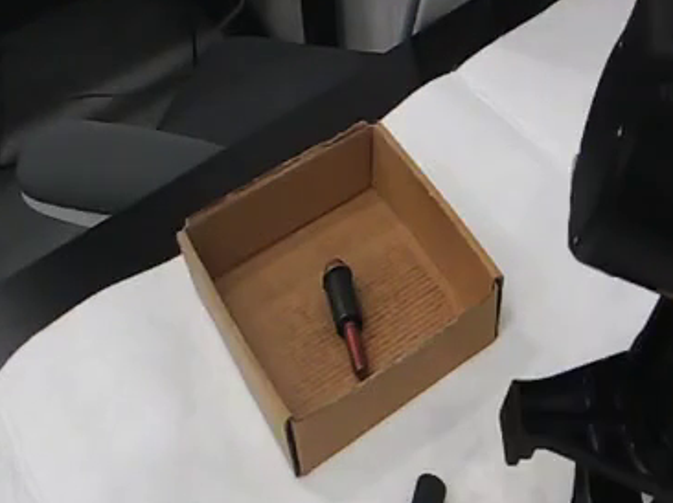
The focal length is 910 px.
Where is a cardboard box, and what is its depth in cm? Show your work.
Location: (401, 377)
Endpoints: (233, 354), (463, 224)
Apparent size = √((463 − 233)² + (354 − 224)²) = 264 px
Real size ≈ 14.3 cm
Depth = focal length × real size ÷ apparent size = 910 × 14.3 ÷ 264 = 49.3 cm
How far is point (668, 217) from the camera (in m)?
0.227
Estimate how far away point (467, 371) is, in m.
0.485
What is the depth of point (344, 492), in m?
0.441
